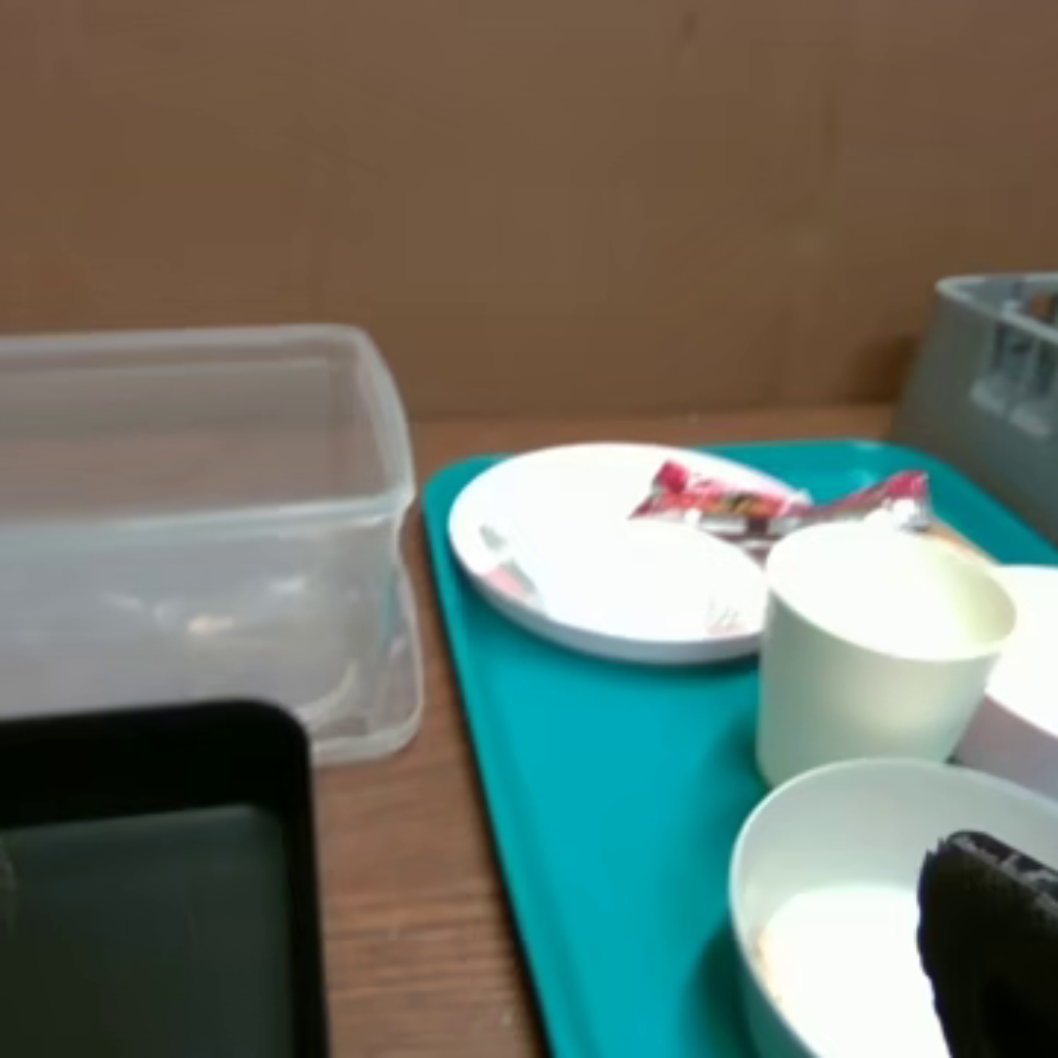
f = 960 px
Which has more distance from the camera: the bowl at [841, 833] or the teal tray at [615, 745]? The teal tray
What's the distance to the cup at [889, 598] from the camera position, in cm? 33.0 cm
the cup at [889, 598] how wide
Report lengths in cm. 6.8 cm
